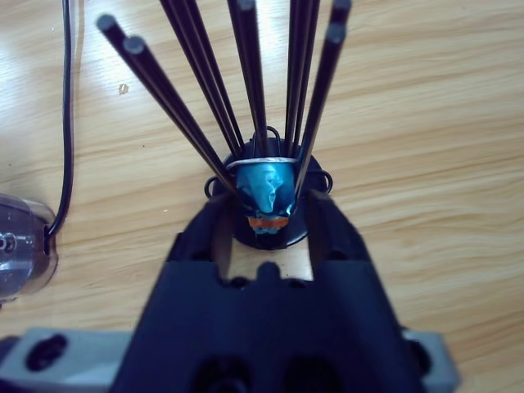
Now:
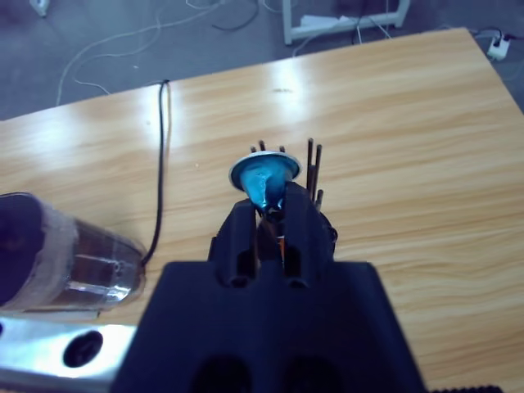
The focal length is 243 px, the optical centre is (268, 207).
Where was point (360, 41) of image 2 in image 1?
out of view
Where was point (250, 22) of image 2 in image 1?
out of view
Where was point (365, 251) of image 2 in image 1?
[368, 203]
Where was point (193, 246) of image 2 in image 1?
[124, 207]
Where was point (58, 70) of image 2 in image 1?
out of view
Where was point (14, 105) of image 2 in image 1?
out of view
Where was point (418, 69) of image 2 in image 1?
out of view
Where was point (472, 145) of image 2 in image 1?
[505, 57]
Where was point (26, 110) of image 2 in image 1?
out of view
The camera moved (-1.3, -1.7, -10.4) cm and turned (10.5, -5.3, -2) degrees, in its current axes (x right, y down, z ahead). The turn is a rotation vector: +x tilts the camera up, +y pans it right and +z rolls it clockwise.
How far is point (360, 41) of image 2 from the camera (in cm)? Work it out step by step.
In image 1: out of view, so can't triangulate
Estimated depth: about 148.7 cm
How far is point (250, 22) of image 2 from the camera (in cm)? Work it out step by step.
In image 1: out of view, so can't triangulate
Estimated depth: about 167.7 cm
